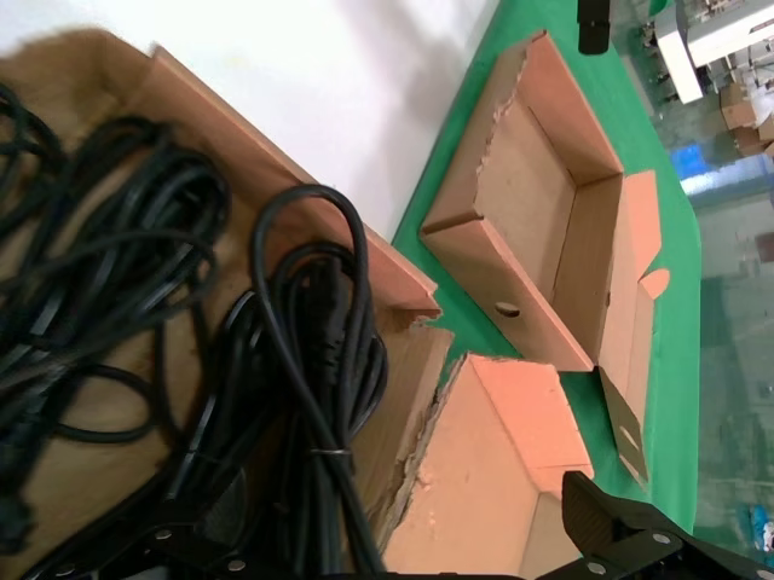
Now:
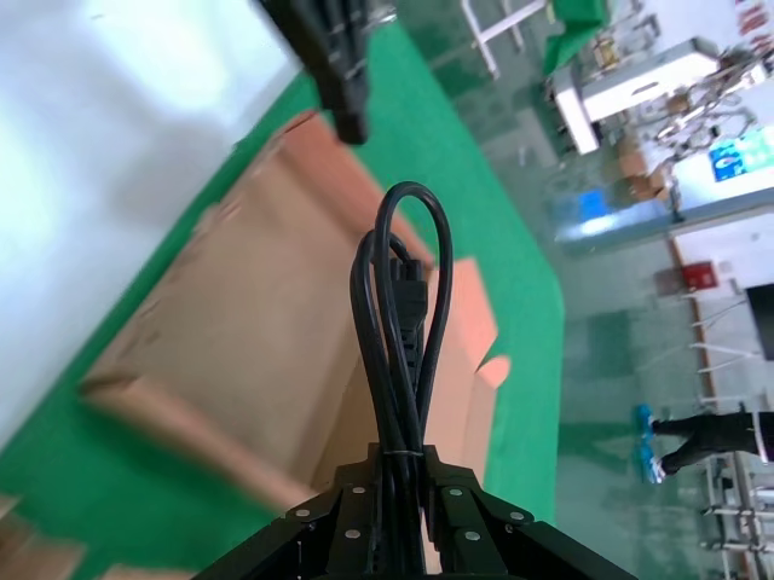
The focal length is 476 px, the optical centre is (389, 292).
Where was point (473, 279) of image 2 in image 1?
[650, 190]
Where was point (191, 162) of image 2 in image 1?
[446, 75]
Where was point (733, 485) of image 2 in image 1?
out of view
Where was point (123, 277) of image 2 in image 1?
[423, 160]
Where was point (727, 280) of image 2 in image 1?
out of view
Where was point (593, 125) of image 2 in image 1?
[697, 70]
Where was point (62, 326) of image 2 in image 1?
[397, 190]
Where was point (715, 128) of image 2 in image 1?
out of view
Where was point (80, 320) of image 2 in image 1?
[405, 188]
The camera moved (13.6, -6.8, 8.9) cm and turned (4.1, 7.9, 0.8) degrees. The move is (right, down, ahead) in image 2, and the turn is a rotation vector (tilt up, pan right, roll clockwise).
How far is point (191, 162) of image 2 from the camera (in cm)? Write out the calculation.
In image 1: (446, 75)
Lens distortion: small
With the camera's turn undone = (446, 75) rotated by (-4.1, -7.9, -0.8) degrees = (377, 116)
Shift in x = 377 − 191 = 186 px
Pixels from centre = 377 − 389 = -12 px
Depth = (focal length × move right − pixels from centre × move ahead) / shift = (476 × 13.6 − (-12) × 8.9) / 186 = (6473.6 − (-106.8)) / 186 = 6580.4 / 186 = 35.4 cm
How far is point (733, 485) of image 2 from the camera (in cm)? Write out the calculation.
In image 1: out of view, so can't triangulate
Depth by eye ≈ 447.4 cm
